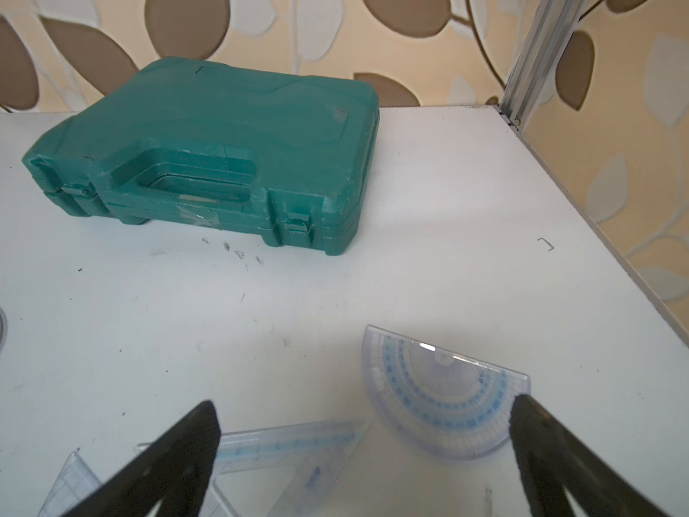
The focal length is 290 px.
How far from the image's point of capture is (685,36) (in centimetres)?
21.6

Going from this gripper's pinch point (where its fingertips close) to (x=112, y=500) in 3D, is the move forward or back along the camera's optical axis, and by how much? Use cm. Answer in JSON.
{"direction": "back", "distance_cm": 3.3}

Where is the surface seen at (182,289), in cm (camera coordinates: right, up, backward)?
(-12.0, -2.1, -22.2)

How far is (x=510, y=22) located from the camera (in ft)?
1.198

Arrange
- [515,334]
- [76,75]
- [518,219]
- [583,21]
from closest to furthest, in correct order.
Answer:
1. [515,334]
2. [518,219]
3. [583,21]
4. [76,75]

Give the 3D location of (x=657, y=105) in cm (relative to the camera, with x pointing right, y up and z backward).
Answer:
(28.0, 12.7, -24.0)

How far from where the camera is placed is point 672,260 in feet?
0.783

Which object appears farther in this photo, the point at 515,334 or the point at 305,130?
the point at 305,130

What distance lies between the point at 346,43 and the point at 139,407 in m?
0.407

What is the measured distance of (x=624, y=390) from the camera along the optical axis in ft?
0.590

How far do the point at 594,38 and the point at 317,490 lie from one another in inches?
17.98

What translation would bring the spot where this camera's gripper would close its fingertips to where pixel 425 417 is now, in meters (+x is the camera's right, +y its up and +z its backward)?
(0.043, -0.039, -0.074)

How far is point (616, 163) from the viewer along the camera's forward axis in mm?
280

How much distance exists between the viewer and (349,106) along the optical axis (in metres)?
0.287

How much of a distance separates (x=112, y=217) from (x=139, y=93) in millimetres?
118

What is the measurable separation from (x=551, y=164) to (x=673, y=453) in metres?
0.306

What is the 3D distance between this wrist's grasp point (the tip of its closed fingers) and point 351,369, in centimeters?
9.3

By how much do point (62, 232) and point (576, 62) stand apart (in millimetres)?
540

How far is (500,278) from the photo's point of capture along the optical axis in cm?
23.2

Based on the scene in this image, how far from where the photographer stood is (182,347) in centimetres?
19.6

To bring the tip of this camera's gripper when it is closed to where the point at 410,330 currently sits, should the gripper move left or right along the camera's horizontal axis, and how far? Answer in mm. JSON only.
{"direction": "right", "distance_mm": 42}

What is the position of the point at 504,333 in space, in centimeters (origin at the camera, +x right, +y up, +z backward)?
(11.6, -5.0, -20.2)

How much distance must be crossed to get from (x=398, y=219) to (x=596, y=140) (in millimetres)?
242

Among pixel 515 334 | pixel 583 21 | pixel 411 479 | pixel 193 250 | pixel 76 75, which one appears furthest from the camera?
pixel 76 75

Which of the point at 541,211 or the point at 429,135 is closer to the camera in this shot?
the point at 541,211

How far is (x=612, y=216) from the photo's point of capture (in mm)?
288

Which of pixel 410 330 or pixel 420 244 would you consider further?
pixel 420 244
